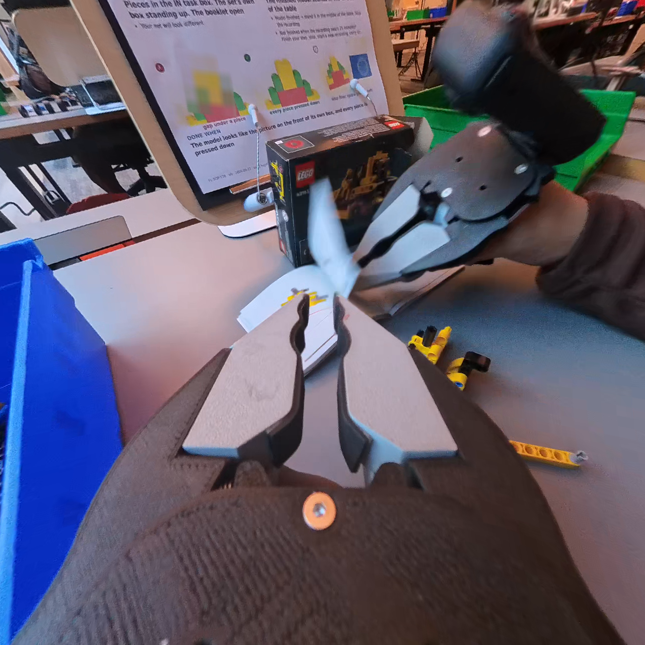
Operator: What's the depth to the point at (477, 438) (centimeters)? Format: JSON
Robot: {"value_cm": 6.6}
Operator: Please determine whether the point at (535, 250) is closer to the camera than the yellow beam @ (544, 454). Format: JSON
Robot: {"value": false}
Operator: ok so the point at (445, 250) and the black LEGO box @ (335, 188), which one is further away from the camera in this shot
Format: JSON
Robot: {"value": "black LEGO box @ (335, 188)"}
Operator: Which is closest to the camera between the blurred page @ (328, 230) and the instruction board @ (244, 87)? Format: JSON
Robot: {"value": "blurred page"}
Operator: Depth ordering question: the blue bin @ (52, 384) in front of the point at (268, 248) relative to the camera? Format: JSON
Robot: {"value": true}
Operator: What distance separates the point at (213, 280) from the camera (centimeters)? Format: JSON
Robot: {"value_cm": 31.6}
